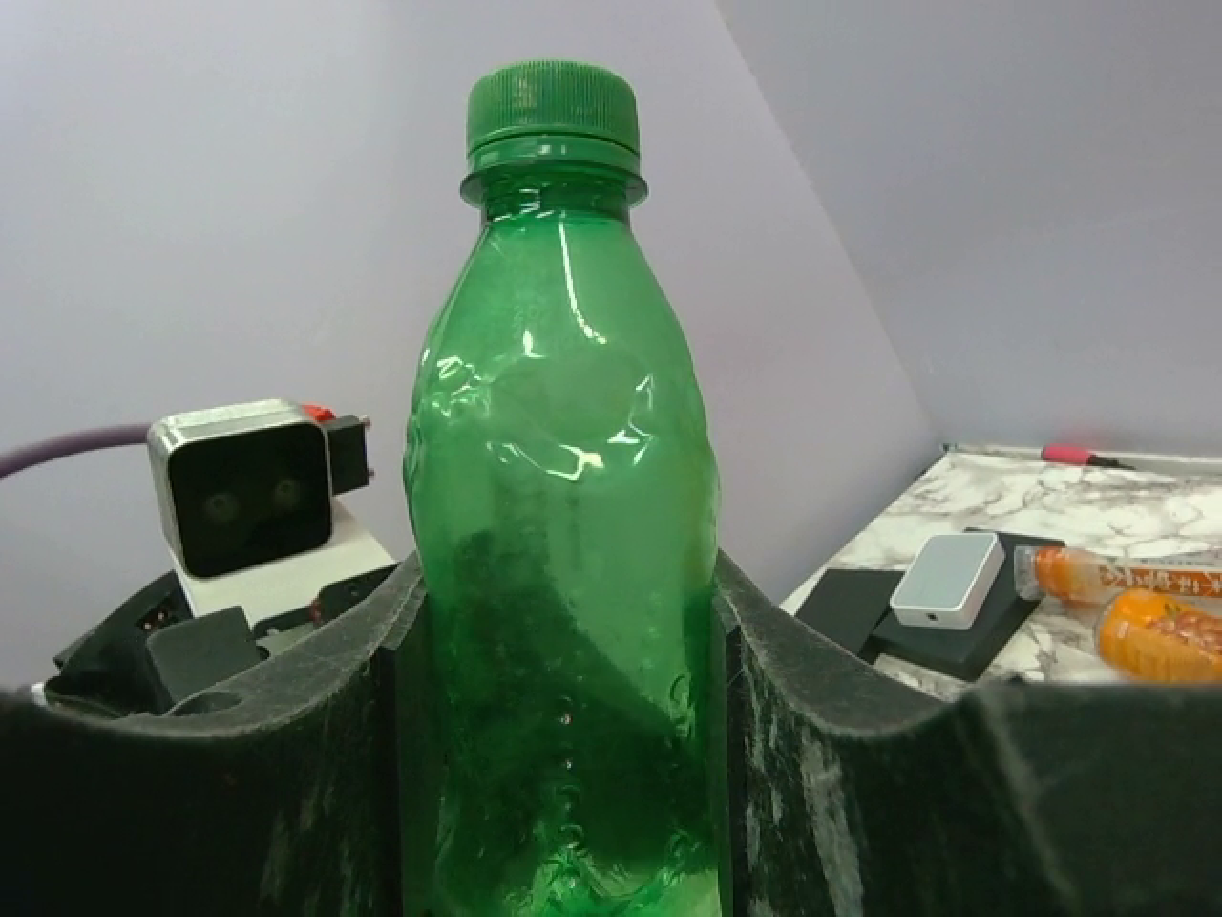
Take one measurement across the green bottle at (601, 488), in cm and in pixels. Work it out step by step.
Actual size ≈ 4.9 cm
Edges: (407, 489), (716, 488)
Apparent size = sqrt((716 - 407)^2 + (489 - 488)^2) = 309 px
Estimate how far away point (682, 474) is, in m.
0.114
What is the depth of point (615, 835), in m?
0.110
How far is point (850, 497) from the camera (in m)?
0.938
